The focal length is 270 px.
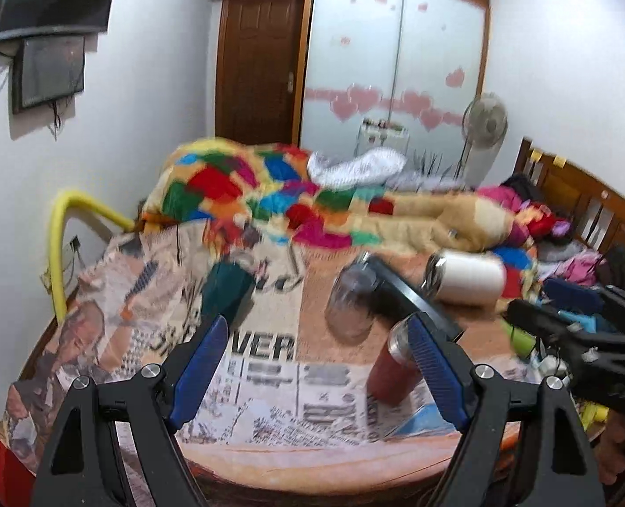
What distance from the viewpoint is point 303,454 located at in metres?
0.242

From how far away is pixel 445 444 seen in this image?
9.57 inches

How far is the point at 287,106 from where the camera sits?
2470 millimetres

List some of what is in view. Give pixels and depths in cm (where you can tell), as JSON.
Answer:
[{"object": "colourful blanket", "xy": [246, 186], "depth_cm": 86.6}, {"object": "white cup", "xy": [466, 276], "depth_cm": 39.0}, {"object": "yellow pipe", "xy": [56, 244]}, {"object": "clear glass cup", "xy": [351, 300]}, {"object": "dark green cup", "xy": [224, 286], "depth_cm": 36.2}]

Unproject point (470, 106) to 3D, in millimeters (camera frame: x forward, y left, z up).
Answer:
(1385, -1062, 985)

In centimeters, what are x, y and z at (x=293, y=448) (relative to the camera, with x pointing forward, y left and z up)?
(24.6, 2.2, -22.1)

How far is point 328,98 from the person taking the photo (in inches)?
75.43

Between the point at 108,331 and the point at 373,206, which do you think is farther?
the point at 373,206

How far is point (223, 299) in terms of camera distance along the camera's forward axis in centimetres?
35.4

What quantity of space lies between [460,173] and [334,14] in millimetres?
1651

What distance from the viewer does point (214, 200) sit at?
0.726m

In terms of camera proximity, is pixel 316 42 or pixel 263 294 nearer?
pixel 263 294

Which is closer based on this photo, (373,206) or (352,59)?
(373,206)

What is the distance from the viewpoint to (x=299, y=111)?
1952 mm

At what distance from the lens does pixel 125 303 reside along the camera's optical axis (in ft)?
1.485

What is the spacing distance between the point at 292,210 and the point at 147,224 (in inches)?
19.66

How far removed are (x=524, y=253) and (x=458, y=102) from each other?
5.874 feet

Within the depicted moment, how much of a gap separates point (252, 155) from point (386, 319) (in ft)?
2.863
